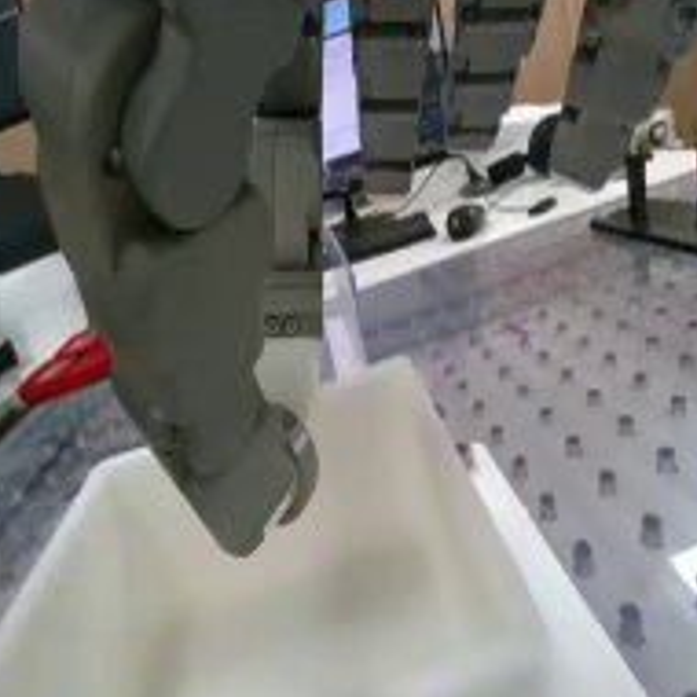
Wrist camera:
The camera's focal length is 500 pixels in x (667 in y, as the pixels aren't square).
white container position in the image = (401,599)
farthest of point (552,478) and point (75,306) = point (75,306)
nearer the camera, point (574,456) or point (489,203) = point (574,456)
